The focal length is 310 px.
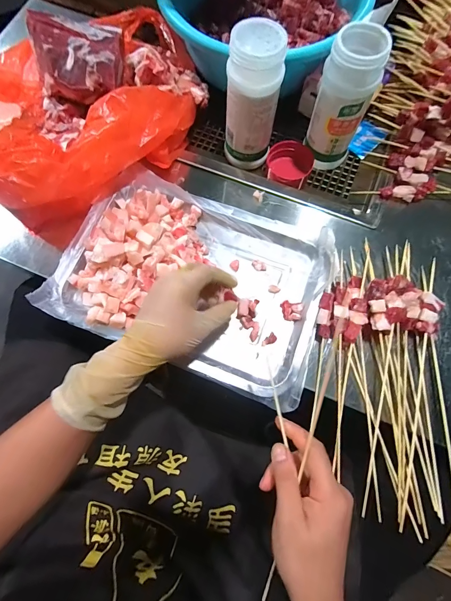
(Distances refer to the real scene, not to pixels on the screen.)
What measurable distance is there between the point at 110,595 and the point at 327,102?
0.557 m

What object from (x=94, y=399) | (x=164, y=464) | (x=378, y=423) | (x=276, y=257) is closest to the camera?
(x=94, y=399)

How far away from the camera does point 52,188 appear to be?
1.096 feet

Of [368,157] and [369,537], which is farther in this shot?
[368,157]

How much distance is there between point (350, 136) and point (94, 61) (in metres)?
0.339

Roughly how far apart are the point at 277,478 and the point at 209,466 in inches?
8.25

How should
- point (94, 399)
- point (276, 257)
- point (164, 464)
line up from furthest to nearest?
1. point (164, 464)
2. point (276, 257)
3. point (94, 399)

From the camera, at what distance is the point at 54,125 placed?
447 mm

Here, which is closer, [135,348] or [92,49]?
[135,348]

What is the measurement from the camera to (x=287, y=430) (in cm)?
27.4

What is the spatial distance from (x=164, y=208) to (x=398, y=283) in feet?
0.950

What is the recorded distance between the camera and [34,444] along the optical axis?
261 millimetres

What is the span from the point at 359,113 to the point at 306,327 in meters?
0.264

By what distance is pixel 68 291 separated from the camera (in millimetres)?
378

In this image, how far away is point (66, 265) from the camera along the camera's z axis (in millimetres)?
381

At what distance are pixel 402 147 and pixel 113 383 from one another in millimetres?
476

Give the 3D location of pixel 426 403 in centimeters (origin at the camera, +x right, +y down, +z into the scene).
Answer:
(22.6, 11.6, 34.9)

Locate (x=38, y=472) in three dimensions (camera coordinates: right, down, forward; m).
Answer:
(-0.156, 0.144, 0.260)

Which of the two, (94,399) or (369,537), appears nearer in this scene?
(94,399)

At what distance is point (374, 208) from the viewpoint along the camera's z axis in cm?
42.1

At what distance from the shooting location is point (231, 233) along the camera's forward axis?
406mm

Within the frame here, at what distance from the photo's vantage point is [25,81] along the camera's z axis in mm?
465

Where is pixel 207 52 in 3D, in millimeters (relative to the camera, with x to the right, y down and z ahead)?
(-26, -367, 461)
